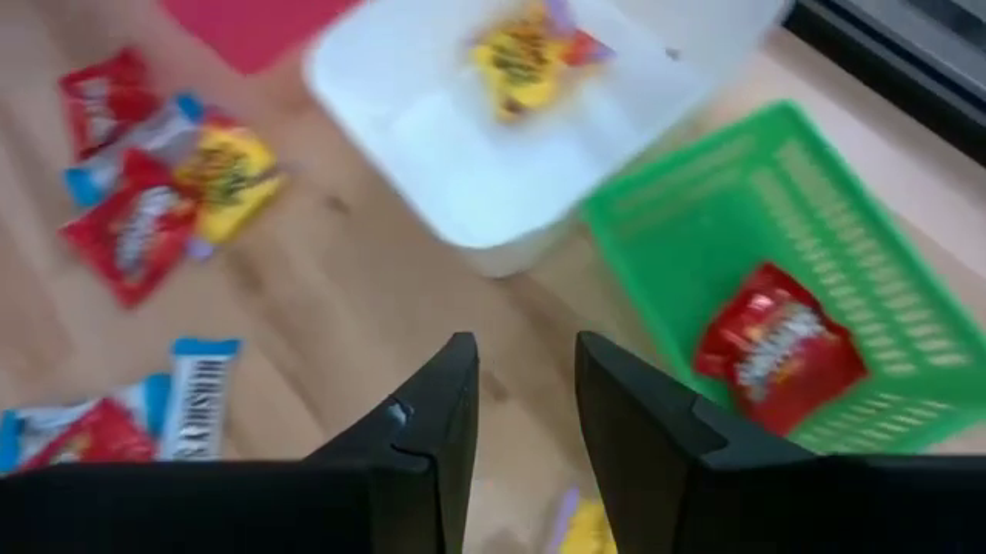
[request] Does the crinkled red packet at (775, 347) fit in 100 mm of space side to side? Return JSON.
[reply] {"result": true}
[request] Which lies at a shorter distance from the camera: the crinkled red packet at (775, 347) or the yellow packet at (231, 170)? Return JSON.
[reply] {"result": "crinkled red packet"}
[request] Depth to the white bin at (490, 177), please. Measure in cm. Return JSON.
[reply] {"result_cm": 29.1}
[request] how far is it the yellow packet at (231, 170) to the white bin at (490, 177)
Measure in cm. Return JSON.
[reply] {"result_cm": 15.5}
